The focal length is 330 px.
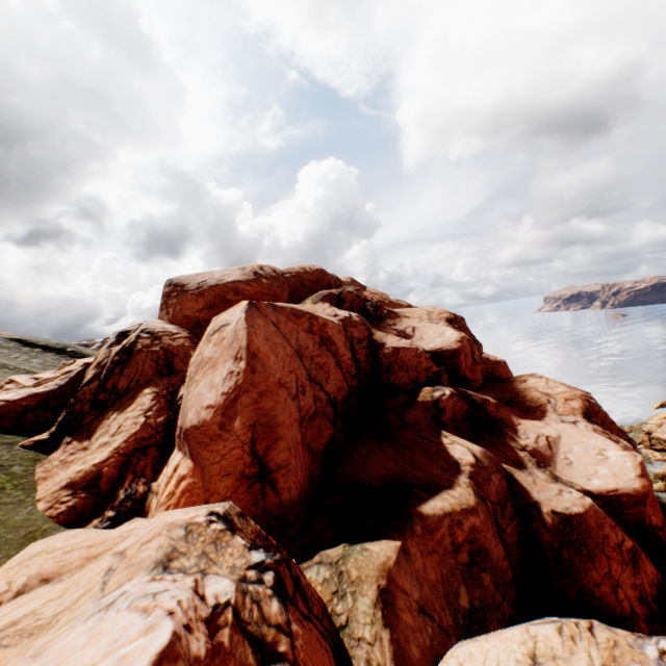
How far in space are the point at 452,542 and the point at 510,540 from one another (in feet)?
19.5

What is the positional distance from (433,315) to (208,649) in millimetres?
37293

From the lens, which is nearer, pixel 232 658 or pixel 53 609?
pixel 232 658

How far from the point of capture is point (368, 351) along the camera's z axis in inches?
1177

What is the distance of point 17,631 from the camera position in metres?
7.86

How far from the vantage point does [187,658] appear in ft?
17.9

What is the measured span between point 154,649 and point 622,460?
91.0 ft

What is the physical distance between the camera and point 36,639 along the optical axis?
7.42 m

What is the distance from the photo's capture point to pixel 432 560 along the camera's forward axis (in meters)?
13.3

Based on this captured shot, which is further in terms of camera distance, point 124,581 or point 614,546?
point 614,546

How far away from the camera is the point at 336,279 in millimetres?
45344

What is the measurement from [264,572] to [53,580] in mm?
10775

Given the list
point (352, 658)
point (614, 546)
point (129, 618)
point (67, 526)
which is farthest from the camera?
point (67, 526)

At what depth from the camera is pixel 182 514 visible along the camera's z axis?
11.2m

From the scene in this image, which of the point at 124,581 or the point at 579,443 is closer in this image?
the point at 124,581

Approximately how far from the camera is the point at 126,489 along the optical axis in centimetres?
2062

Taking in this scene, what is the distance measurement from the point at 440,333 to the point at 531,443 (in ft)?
42.9

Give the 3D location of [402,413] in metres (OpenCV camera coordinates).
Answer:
(5.13, 5.98, 24.67)

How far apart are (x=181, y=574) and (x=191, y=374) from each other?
15.5m

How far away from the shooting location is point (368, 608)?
1007cm

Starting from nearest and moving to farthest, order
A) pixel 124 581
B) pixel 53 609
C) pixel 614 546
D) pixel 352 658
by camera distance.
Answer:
pixel 124 581
pixel 53 609
pixel 352 658
pixel 614 546

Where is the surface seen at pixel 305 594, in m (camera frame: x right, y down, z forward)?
(-0.80, 7.62, 9.70)

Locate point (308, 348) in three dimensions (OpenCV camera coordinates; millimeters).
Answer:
(-1779, 1097, 24219)
